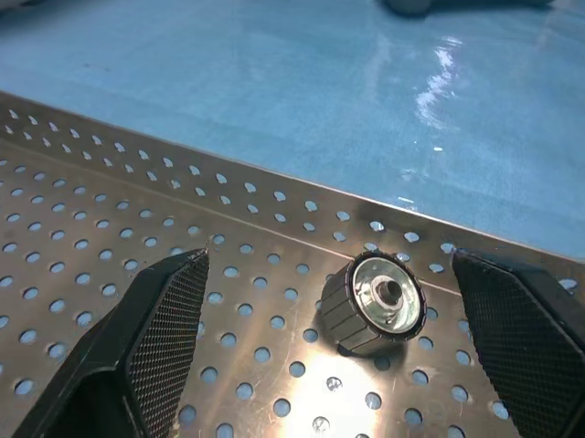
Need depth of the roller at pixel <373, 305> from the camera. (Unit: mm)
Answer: 131 mm
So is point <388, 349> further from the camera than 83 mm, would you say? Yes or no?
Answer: yes
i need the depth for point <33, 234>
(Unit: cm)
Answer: 18 cm
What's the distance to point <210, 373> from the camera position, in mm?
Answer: 144 mm
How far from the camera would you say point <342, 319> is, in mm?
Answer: 138 mm
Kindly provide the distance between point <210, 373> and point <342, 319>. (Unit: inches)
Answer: 2 in
